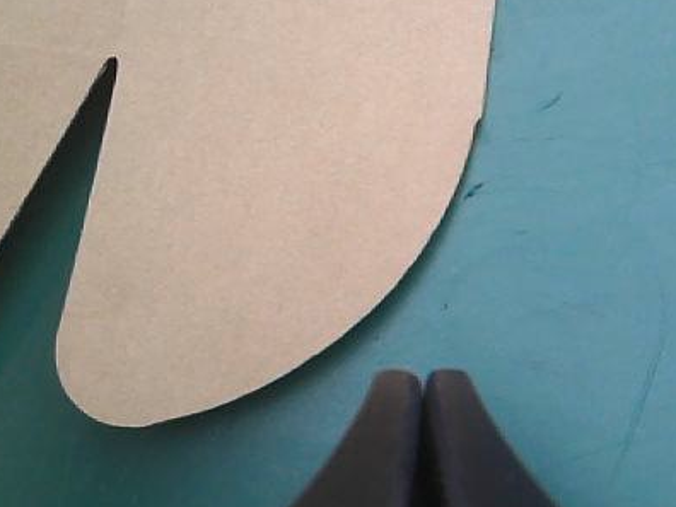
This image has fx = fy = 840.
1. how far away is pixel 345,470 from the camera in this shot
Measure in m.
0.091
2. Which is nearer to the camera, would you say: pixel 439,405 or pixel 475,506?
pixel 475,506
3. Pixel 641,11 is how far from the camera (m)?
0.191
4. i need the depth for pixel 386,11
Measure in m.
0.203
